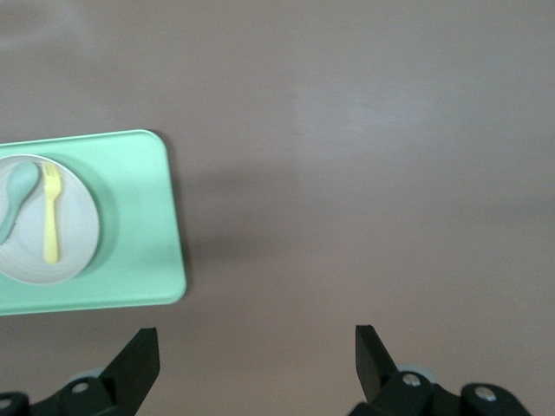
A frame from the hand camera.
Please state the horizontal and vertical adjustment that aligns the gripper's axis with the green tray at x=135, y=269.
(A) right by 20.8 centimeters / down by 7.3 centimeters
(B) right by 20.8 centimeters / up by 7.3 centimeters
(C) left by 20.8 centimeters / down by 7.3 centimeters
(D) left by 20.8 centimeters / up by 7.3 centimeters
(C)
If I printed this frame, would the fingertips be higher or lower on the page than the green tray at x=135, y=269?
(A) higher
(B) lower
(B)
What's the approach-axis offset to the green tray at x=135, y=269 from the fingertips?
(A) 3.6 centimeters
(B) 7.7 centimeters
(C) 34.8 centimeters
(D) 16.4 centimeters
(C)
